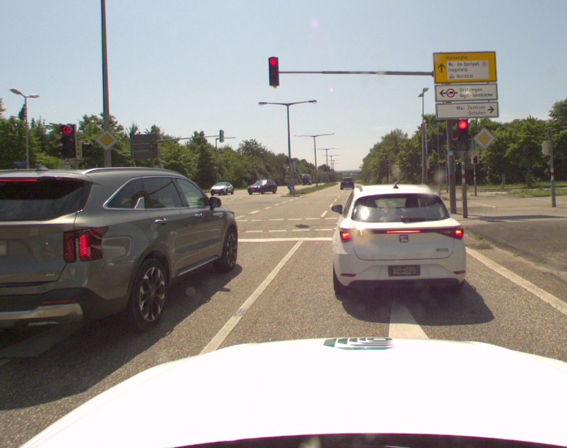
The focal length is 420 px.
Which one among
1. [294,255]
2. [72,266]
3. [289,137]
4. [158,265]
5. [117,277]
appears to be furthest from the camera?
[289,137]

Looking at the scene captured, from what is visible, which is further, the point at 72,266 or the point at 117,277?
the point at 117,277

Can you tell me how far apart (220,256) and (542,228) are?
7796 millimetres

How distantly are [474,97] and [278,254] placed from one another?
11.7 meters

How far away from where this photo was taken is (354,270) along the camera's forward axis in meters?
4.81

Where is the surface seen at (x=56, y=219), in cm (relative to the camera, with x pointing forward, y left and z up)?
(407, 193, 6)

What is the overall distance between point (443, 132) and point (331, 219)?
4773cm

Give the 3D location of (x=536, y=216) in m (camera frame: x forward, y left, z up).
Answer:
(13.18, -8.65, 0.19)

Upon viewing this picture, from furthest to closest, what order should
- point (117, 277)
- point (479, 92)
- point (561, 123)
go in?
point (561, 123) > point (479, 92) > point (117, 277)

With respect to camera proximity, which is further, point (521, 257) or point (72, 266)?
point (521, 257)

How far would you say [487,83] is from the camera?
15418mm

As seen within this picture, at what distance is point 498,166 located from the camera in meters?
51.2

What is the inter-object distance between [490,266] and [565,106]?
55554 millimetres

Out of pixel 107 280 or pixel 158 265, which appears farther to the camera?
pixel 158 265

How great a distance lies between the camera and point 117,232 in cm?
434

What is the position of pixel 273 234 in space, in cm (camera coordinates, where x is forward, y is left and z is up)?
(1226, 18, -27)

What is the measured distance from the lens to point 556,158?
49.6 meters

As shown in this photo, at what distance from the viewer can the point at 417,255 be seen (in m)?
4.70

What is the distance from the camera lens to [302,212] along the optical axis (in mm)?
19578

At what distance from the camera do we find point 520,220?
39.5 ft

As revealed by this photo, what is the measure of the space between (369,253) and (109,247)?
2.63 metres

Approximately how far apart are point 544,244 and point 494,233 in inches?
99.6

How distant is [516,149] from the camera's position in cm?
4180
